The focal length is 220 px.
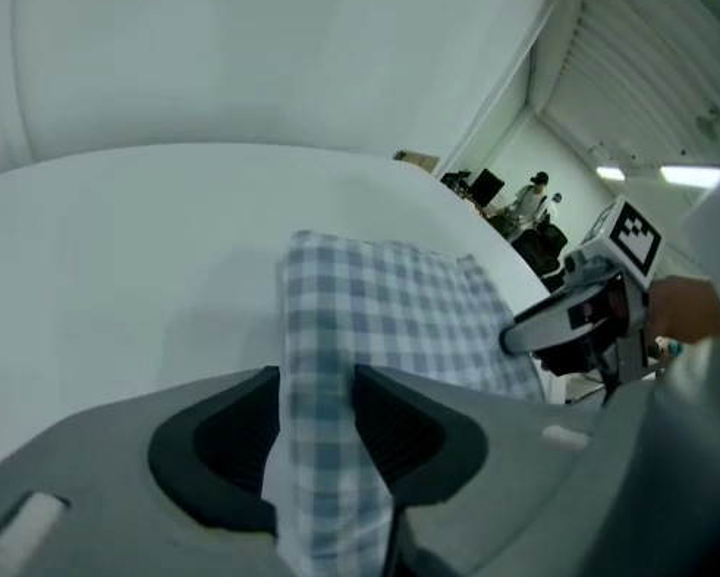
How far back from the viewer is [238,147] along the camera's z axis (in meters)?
0.245

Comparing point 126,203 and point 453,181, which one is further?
point 453,181

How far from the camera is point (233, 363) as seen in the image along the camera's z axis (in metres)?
0.110

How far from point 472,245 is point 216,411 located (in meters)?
0.447

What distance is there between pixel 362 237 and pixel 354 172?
190 millimetres

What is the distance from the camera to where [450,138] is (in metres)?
1.145

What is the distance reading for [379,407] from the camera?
0.088 metres

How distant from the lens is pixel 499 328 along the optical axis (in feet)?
0.759

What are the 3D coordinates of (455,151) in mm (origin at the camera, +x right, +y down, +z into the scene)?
(708, -939, 1368)

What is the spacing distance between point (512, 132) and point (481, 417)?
16.686 feet

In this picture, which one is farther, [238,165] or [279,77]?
[279,77]

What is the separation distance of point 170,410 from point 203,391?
0.015 m

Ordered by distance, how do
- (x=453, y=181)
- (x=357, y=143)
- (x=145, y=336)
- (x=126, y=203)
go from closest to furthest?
(x=145, y=336)
(x=126, y=203)
(x=357, y=143)
(x=453, y=181)

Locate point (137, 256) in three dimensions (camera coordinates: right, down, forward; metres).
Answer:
(-0.147, -0.017, 0.103)

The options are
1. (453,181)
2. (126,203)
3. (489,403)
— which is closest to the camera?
(489,403)

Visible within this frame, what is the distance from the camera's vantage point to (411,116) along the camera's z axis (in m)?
0.680

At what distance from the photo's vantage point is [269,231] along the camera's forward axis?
172mm

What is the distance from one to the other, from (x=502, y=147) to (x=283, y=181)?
482.2 cm

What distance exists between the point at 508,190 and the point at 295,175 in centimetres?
468.9

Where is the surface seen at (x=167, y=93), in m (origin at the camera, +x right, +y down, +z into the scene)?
(-0.261, -0.272, 0.166)

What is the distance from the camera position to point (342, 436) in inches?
4.79

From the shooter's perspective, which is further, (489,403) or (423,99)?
(423,99)

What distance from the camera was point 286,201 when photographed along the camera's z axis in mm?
211
